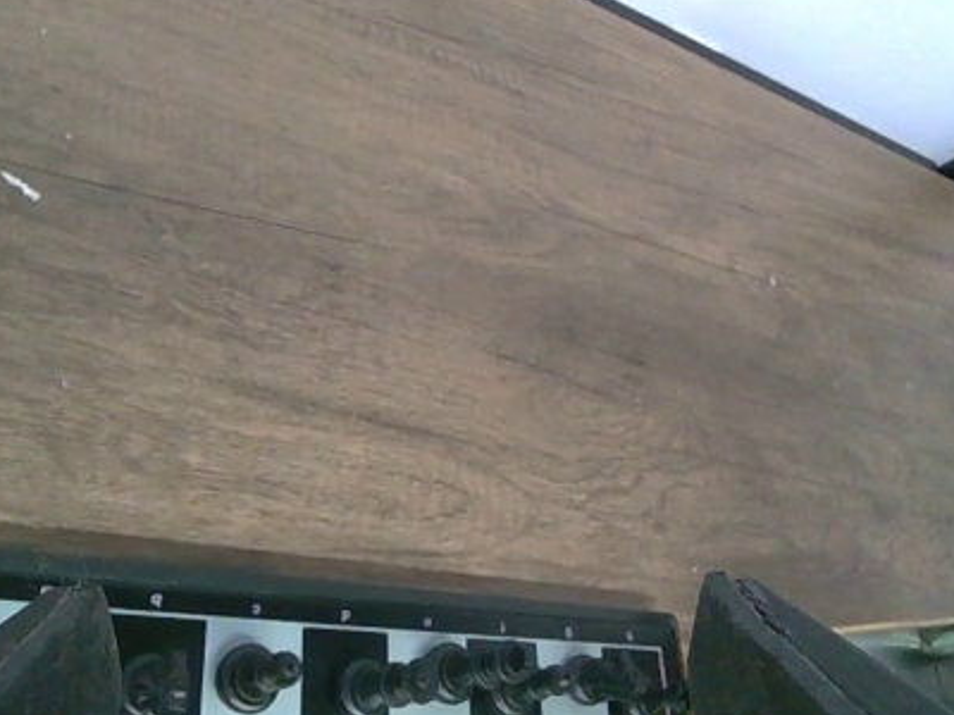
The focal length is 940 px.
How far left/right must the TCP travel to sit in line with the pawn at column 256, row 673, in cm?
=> Left: 4.2 centimetres.
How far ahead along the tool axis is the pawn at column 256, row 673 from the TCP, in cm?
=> 12.5 centimetres.
